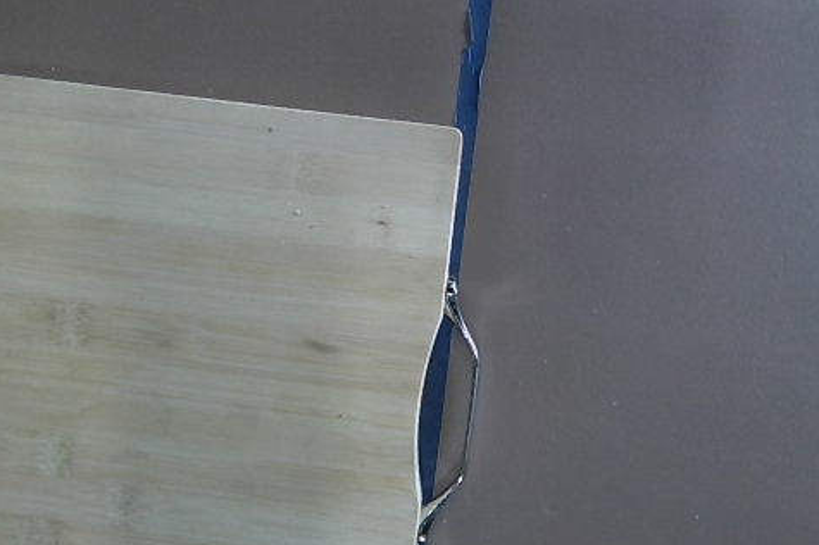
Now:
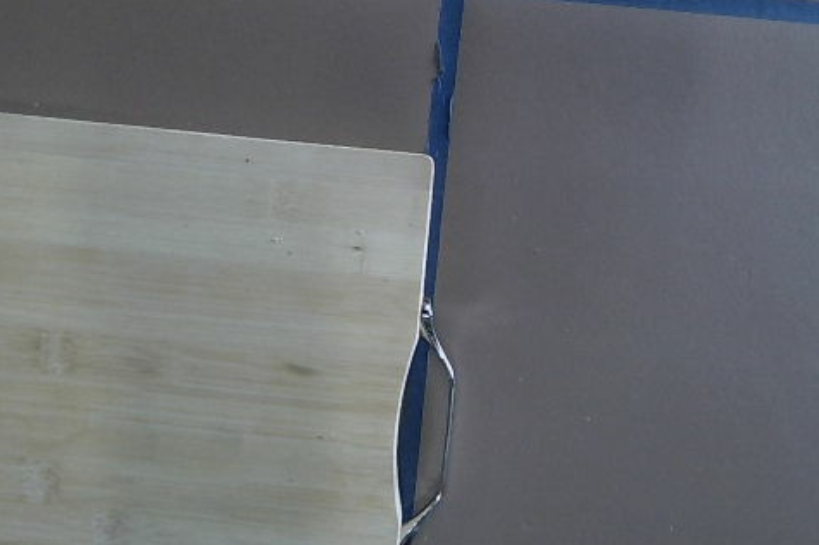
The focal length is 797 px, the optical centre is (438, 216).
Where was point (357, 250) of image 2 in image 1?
[382, 225]
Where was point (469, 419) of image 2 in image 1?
[493, 401]
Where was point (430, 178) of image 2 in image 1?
[458, 152]
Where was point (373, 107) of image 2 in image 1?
[400, 78]
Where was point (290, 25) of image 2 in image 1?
out of view
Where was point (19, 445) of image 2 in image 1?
[32, 418]
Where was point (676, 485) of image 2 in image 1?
[704, 473]
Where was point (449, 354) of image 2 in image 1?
[473, 334]
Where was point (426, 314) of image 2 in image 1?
[451, 292]
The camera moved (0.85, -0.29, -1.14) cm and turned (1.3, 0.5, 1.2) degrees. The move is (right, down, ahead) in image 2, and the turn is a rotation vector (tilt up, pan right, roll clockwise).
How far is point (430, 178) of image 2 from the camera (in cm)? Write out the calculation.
Same point in image 1: (458, 152)
Lens distortion: small
With the camera's turn undone = (458, 152) rotated by (-1.3, -0.5, -1.2) degrees = (450, 170)
Parallax in x = 450 - 430 = 20 px
Pixels from centre = 450 - 438 = 12 px
Depth = (focal length × move right - pixels from centre × move ahead) / parallax = (797 × 0.85 - 12 × (-1.14)) / 20 = (677.45 - (-13.68)) / 20 = 691.13 / 20 = 34.6 cm
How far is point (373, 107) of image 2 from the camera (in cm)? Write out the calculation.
Same point in image 1: (400, 78)
Lens distortion: small
With the camera's turn undone = (400, 78) rotated by (-1.3, -0.5, -1.2) degrees = (390, 97)
Parallax in x = 390 - 373 = 17 px
Pixels from centre = 390 - 438 = -48 px
Depth = (focal length × move right - pixels from centre × move ahead) / parallax = (797 × 0.85 - (-48) × (-1.14)) / 17 = (677.45 - 54.72) / 17 = 622.73 / 17 = 36.6 cm
